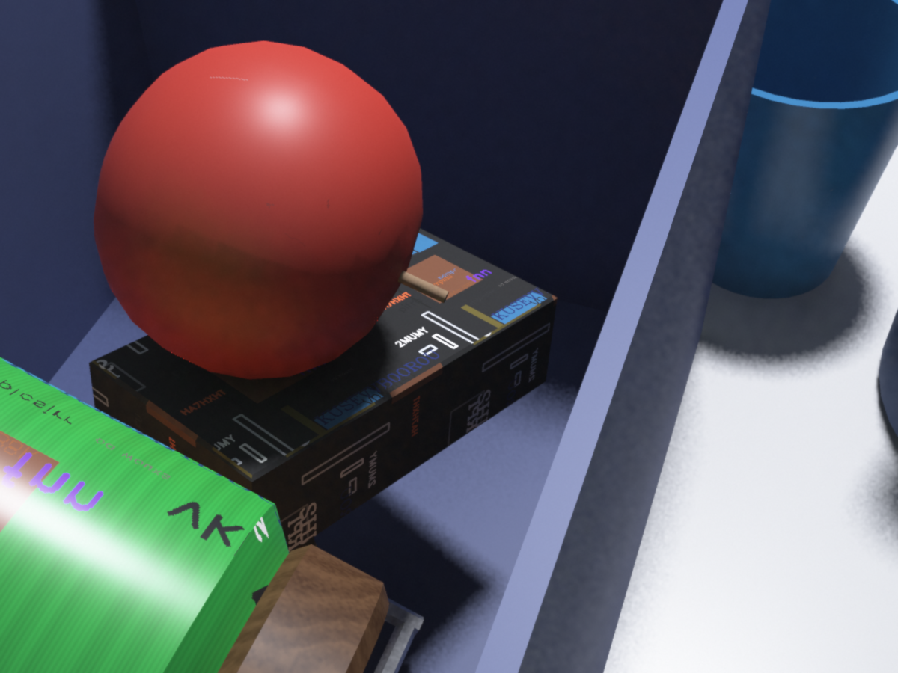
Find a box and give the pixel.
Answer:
(351, 399)

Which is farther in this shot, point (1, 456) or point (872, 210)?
point (872, 210)

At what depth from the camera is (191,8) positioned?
374mm

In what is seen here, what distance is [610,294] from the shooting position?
39.8 centimetres

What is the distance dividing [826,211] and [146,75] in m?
0.228

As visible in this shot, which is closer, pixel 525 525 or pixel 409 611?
pixel 409 611

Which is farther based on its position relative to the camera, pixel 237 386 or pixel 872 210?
pixel 872 210

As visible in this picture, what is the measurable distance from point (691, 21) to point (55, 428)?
0.228 metres

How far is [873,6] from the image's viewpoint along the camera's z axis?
38.6 centimetres

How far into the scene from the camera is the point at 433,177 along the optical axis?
0.388 meters

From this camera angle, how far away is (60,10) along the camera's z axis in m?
0.344

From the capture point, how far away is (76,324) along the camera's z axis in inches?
15.42

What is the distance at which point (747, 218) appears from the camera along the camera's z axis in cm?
38.4

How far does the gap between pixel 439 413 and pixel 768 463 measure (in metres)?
0.140

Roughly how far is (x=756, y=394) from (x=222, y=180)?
0.228 m

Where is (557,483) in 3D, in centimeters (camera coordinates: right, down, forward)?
(1.4, 1.8, 14.8)

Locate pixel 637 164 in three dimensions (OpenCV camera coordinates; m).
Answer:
(0.057, -0.052, 0.357)

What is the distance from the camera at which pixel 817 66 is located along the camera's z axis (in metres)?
0.409
